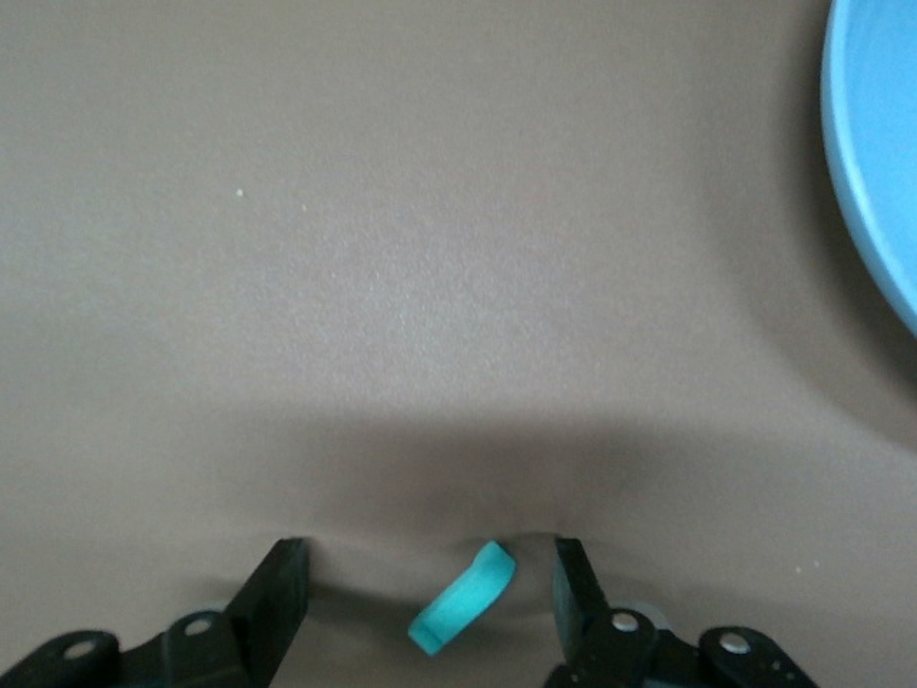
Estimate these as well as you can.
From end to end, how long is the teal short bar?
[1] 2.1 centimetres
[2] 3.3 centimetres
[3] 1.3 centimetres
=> [2] 3.3 centimetres
